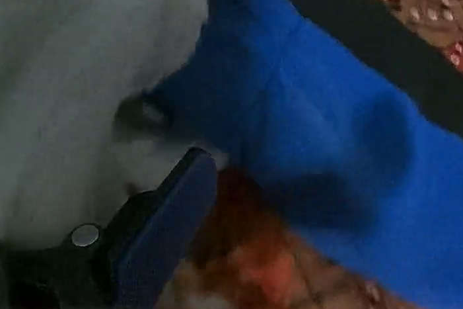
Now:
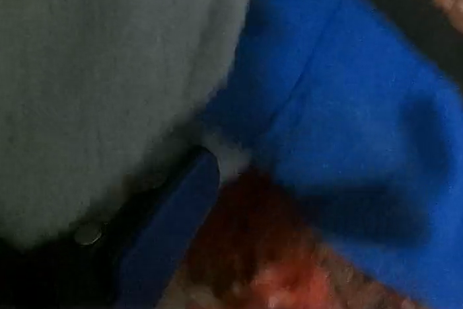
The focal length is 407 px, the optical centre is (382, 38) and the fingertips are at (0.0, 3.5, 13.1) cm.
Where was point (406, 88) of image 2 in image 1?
[358, 94]
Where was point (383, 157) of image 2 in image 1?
[340, 159]
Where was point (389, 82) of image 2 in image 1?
[342, 89]
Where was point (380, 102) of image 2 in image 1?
[335, 107]
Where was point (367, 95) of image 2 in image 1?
[323, 101]
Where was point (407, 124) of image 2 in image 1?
[364, 130]
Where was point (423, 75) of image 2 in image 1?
[378, 86]
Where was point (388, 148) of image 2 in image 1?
[344, 151]
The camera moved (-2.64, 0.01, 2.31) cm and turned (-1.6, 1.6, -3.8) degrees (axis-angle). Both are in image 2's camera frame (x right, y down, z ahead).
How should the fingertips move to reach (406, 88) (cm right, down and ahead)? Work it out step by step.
Match in image 1: (358, 94)
Lens distortion: small
With the camera's turn undone = (358, 94) rotated by (1.6, -1.6, 3.8) degrees = (343, 80)
Shift in x = 343 − 406 = -63 px
Pixels from centre = 343 − 382 = -39 px
Depth = (focal length × move right − pixels from centre × move ahead) / shift = (407 × (-2.64) − (-39) × 2.31) / (-63) = (-1074.48 − (-90.09)) / (-63) = -984.39 / (-63) = 15.6 cm
Right of the camera = (x − centre x) × depth / focal length = (406 − 382) × 15.6 / 407 = 0.9 cm
Down from the camera = (y − centre y) × depth / focal length = (88 − 38) × 15.6 / 407 = 1.9 cm
From the fingertips = (right, down, depth) − fingertips = (0.9, 1.9, 15.6) − (0.0, 3.5, 13.1) = (0.9, -1.6, 2.5) cm
Would closing now pinch that exact spot? no
